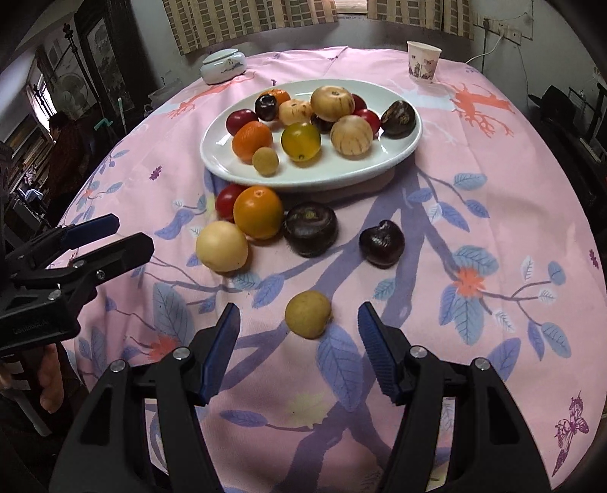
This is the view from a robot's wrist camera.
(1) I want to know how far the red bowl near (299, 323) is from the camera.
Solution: no red bowl in this image
(2) How much distance separates the camera from the point at (358, 376)?
Solution: 12.3 centimeters
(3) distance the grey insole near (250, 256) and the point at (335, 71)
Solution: not found
